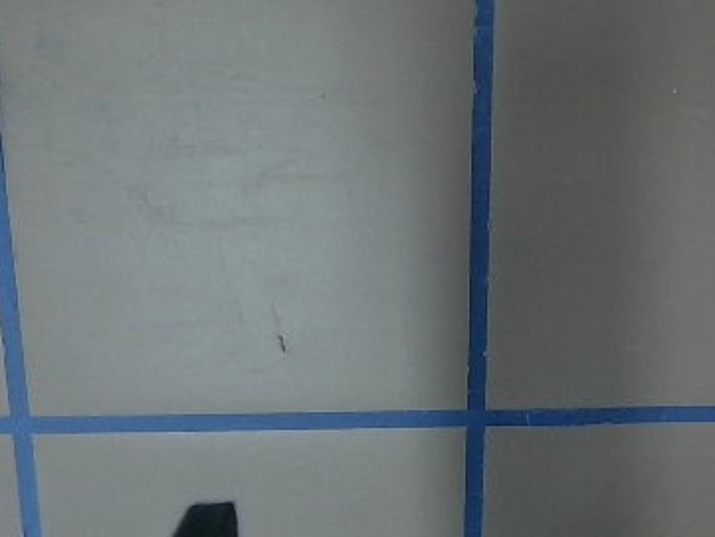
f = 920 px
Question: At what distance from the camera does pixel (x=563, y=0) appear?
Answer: Approx. 42.9 centimetres.

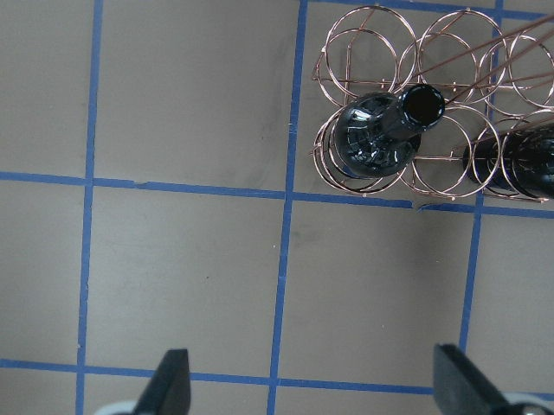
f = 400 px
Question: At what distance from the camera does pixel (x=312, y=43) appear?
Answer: Approx. 48.0 centimetres.

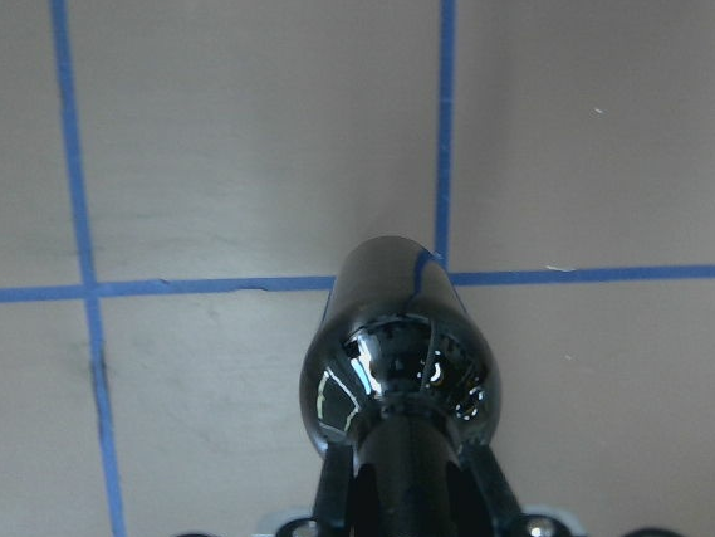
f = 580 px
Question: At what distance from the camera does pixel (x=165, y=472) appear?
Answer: Approx. 43.5 centimetres.

